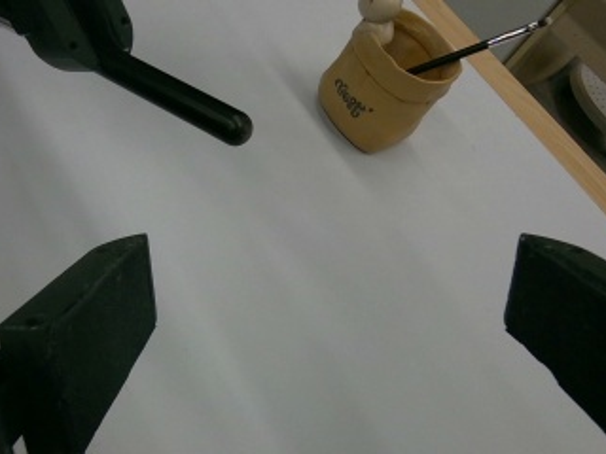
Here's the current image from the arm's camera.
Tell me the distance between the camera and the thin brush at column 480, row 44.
roughly 11.0in

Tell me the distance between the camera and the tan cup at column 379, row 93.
roughly 11.1in

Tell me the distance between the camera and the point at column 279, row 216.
roughly 10.6in

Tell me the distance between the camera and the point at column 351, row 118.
roughly 12.0in

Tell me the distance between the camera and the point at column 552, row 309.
roughly 3.3in

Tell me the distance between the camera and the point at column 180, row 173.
roughly 10.3in

